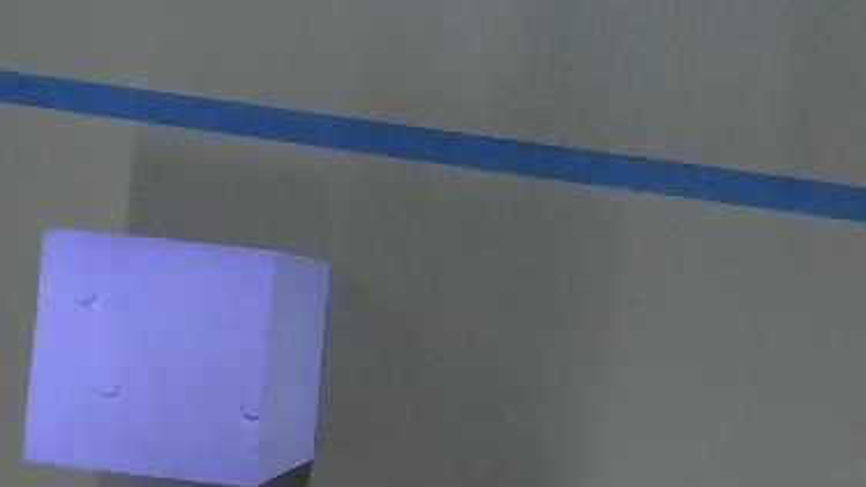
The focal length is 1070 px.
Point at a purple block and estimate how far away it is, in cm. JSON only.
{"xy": [174, 370], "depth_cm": 27.2}
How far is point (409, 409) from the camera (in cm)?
32.9
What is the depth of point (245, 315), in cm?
27.0
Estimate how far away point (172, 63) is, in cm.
33.3
